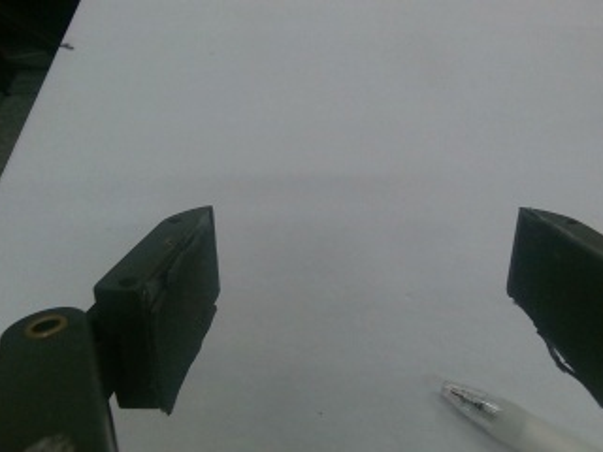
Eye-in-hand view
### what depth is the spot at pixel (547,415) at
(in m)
0.124 m.

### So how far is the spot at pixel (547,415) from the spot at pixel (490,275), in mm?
50 mm.

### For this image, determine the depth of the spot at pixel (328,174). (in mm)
180 mm.

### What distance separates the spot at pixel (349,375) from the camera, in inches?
5.1 in.

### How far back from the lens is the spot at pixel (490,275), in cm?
15.3 cm.

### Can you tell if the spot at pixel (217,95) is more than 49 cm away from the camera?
No.

